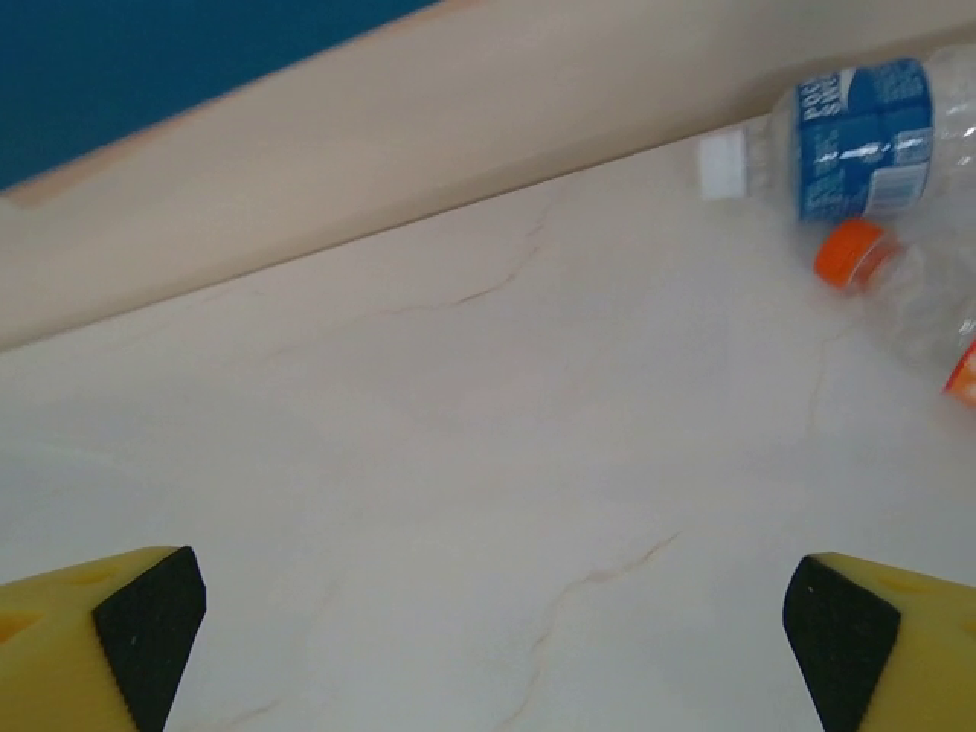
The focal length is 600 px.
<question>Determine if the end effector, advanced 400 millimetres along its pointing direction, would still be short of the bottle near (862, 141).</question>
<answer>nope</answer>
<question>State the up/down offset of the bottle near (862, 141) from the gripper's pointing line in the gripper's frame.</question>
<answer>up: 46 millimetres</answer>
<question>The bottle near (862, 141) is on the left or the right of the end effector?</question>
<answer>right</answer>
